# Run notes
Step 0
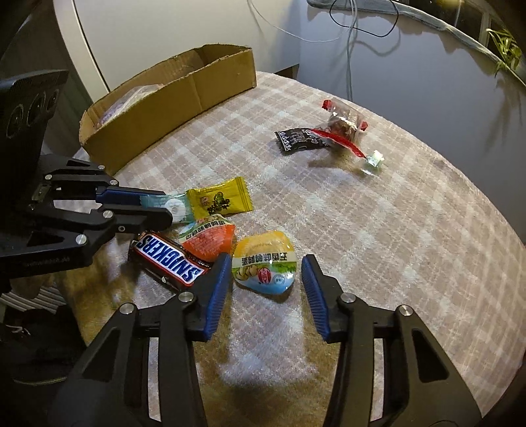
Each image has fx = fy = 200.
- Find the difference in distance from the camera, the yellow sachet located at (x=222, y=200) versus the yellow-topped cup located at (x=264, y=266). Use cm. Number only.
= 3.8
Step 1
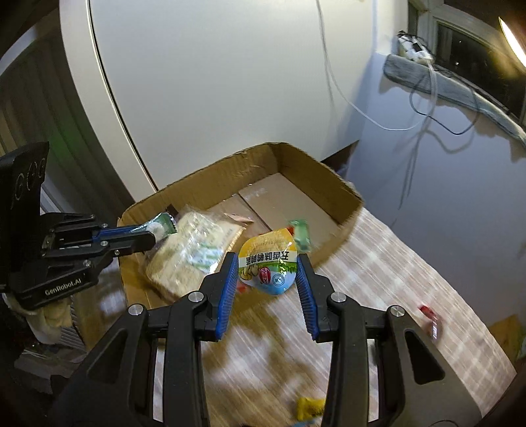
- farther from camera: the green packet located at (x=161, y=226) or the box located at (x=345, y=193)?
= box
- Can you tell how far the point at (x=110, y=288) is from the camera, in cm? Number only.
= 20.9
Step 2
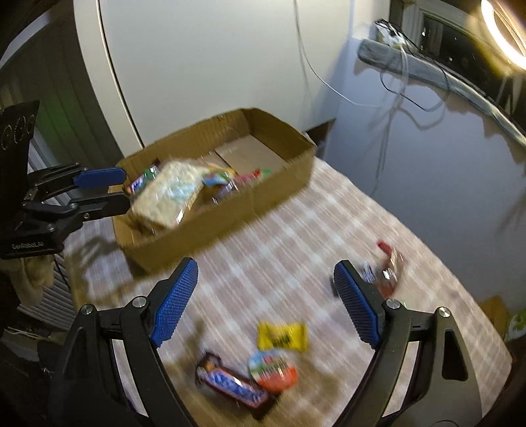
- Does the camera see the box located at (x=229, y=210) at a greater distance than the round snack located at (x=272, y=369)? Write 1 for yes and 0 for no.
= 1
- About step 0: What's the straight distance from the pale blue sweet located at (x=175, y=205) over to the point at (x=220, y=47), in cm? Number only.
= 30.4
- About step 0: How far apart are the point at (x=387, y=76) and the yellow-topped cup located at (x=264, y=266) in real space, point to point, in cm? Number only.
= 64.6
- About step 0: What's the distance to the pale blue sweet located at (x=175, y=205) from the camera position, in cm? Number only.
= 14.6
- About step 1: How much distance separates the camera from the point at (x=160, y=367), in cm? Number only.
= 14.1
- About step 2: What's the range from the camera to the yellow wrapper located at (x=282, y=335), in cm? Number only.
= 16.3
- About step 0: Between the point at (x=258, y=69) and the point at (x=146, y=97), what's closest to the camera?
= point at (x=146, y=97)
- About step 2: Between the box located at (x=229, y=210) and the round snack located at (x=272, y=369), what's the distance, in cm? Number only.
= 16.3
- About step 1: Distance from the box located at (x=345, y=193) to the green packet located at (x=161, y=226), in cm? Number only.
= 19.6
